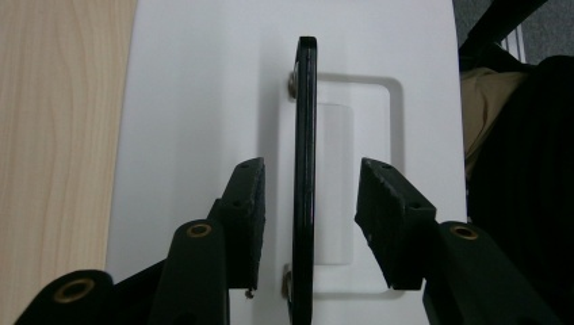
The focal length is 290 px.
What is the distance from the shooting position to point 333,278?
0.142 metres

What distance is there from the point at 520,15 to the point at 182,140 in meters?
0.551

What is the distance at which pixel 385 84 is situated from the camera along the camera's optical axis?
0.156m

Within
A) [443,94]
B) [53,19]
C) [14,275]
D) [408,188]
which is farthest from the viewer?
[53,19]

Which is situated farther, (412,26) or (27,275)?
(27,275)

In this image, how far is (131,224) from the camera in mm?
137

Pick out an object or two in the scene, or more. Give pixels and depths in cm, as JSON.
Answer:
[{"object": "dark-clothed lap", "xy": [528, 168], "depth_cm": 33.1}, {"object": "handle", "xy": [305, 136], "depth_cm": 9.3}]

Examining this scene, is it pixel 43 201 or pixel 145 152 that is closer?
pixel 145 152

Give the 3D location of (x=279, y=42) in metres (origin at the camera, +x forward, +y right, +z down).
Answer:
(0.154, -0.004, -0.063)

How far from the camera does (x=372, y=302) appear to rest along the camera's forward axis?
140 mm

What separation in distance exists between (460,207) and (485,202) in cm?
26.2

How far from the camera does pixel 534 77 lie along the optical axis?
378mm

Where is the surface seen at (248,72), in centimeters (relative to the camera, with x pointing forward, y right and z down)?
(15.1, -2.0, -4.6)

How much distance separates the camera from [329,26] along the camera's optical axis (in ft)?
0.516

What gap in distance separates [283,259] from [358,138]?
71 millimetres

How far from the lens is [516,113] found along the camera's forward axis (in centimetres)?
36.2

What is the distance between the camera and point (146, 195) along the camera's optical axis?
0.458 feet
